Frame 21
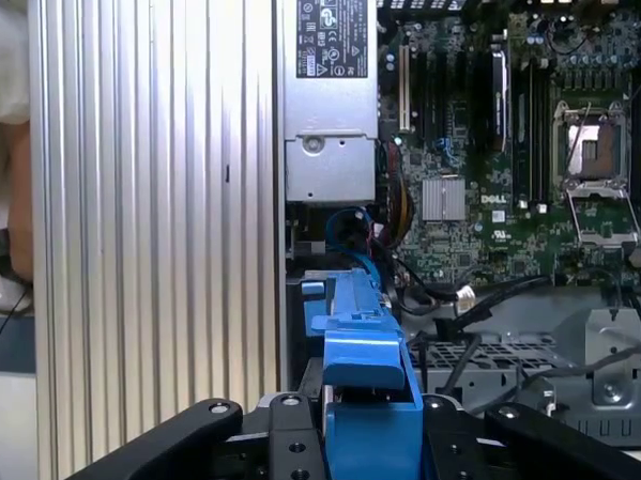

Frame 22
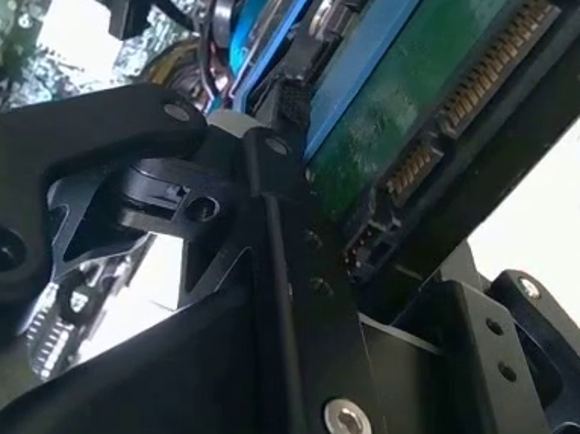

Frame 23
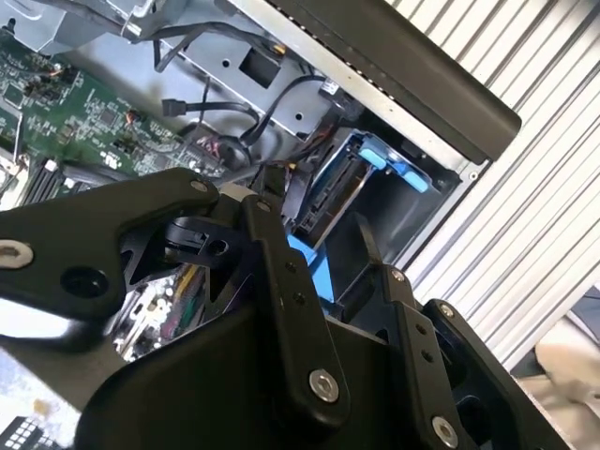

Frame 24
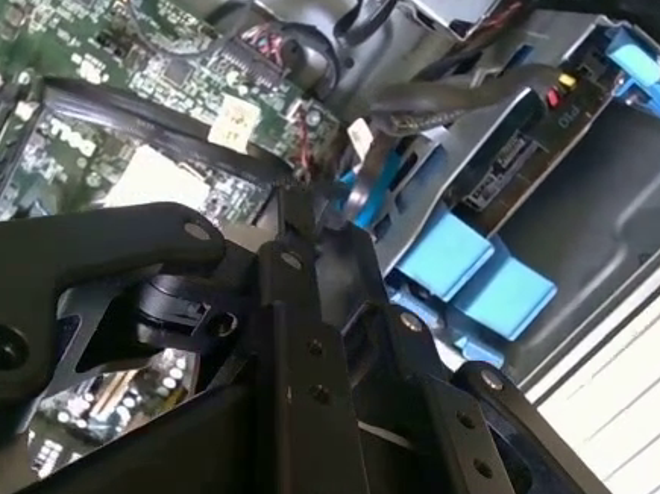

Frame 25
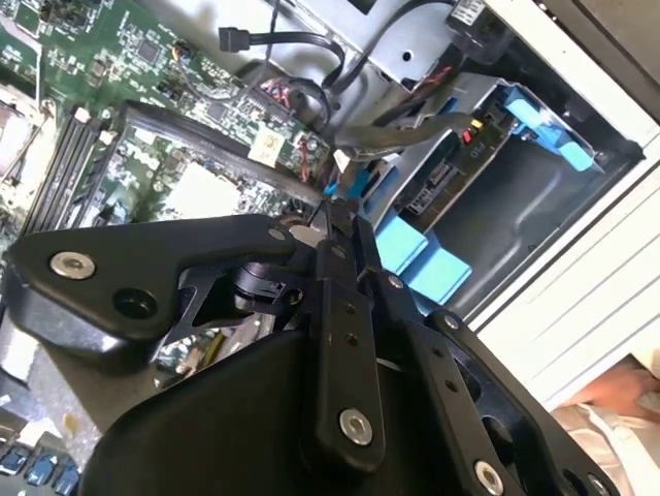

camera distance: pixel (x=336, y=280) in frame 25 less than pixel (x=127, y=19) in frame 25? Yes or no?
yes

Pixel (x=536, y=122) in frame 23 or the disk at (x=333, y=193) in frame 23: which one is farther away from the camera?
pixel (x=536, y=122) in frame 23

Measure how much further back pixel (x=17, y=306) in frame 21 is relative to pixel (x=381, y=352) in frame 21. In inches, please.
24.7 inches

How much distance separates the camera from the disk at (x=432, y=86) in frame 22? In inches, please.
3.9 inches

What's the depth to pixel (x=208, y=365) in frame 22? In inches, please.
2.9 inches

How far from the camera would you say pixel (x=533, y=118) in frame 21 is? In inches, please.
16.7 inches

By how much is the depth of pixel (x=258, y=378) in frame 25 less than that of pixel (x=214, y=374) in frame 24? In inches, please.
1.4 inches

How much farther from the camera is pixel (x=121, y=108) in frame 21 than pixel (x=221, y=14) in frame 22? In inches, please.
8.6 inches

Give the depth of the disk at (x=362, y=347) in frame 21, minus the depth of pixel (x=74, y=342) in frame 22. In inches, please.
-12.9 inches

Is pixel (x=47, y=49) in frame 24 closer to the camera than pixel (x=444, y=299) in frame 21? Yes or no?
yes

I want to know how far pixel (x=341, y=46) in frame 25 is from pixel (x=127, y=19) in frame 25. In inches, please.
5.8 inches

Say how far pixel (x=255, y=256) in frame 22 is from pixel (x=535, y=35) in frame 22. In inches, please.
2.0 inches

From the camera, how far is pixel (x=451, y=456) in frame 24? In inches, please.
3.2 inches

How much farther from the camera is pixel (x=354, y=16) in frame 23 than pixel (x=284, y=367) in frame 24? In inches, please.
3.9 inches

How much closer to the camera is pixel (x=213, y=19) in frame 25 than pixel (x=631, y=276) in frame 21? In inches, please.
6.2 inches

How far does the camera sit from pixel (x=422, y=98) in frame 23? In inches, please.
7.7 inches

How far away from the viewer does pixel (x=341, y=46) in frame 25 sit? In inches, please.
10.5 inches

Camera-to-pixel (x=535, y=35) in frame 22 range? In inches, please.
3.3 inches

